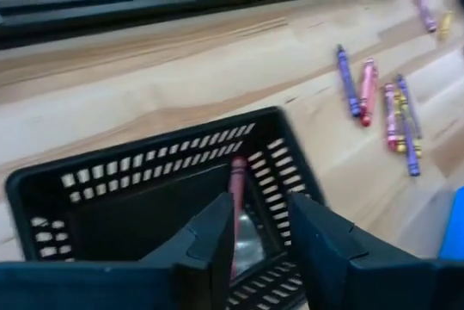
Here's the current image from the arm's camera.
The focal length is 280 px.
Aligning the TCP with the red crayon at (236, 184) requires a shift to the left.
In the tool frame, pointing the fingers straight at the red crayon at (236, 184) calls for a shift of 0.011 meters to the left and 0.034 meters down.
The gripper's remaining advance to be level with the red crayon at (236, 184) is 0.092 meters.
